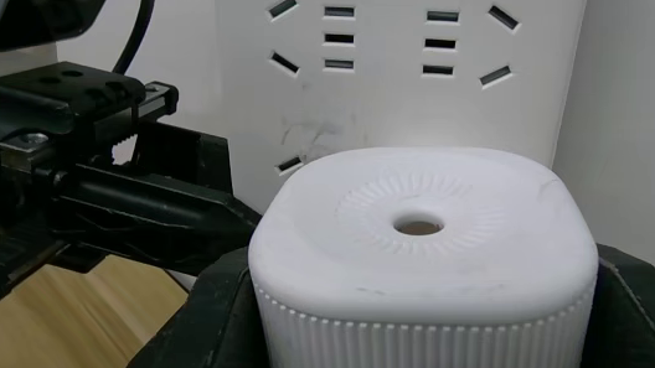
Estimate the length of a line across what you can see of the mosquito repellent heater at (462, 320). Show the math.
Real span ≈ 4.9 cm
Endpoints: (262, 320), (587, 320)
Span in the image = 587 - 262 = 325 px
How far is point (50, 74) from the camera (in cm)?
14.6
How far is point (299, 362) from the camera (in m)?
0.072
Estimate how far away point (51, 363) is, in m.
0.348
